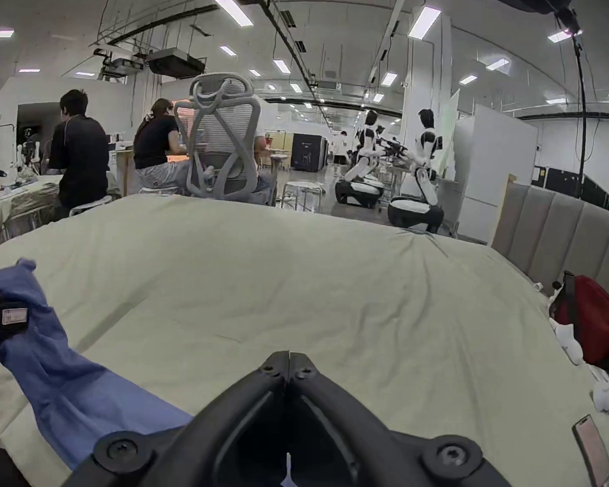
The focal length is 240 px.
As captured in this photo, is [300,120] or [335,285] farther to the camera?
[300,120]

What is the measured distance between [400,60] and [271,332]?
24.305 feet

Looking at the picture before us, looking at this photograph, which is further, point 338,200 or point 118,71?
point 118,71

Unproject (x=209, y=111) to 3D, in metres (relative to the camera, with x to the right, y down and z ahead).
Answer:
(-0.475, -0.672, 1.028)

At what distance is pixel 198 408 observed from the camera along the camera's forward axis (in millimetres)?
211

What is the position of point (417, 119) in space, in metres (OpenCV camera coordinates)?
(2.688, -2.907, 4.746)

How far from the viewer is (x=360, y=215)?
3200 millimetres

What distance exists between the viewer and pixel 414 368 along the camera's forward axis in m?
0.31

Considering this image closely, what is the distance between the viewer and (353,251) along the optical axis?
2.332 feet

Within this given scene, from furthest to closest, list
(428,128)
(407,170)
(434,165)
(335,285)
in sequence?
(407,170), (434,165), (428,128), (335,285)

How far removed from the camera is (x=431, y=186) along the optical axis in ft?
8.79

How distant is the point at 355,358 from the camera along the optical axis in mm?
322

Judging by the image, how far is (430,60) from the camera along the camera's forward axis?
409.0 centimetres

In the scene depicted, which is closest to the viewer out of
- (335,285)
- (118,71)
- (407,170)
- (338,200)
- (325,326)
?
(325,326)

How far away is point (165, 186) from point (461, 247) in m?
1.83

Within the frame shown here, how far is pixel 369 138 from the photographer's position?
329.9 cm

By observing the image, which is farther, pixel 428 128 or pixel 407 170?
pixel 407 170

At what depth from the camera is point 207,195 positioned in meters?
1.25

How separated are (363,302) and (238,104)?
1.09 meters

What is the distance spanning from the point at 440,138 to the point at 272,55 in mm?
5916

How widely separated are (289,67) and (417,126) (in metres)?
4.31

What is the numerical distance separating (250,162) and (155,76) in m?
7.43

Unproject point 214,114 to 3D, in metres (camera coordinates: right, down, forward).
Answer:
(-0.451, -0.662, 1.040)
